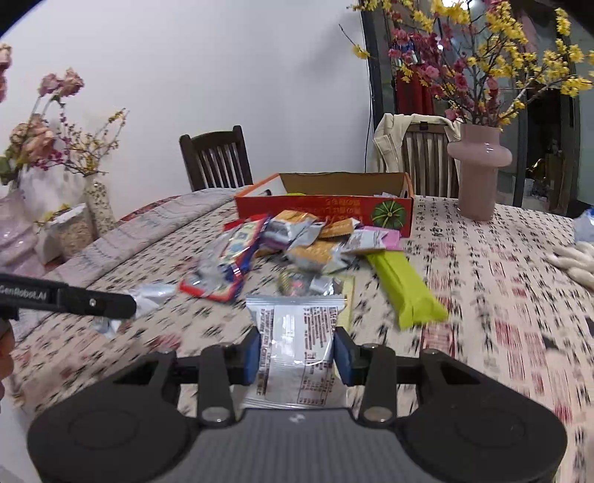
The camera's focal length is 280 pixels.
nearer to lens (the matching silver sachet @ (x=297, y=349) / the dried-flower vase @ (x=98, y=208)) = the matching silver sachet
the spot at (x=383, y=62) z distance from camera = 1457 millimetres
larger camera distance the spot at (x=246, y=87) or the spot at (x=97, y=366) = the spot at (x=246, y=87)
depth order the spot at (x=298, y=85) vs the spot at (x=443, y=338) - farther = the spot at (x=298, y=85)
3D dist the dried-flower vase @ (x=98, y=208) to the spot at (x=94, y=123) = 312 millimetres
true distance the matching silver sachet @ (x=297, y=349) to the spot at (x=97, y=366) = 259 millimetres
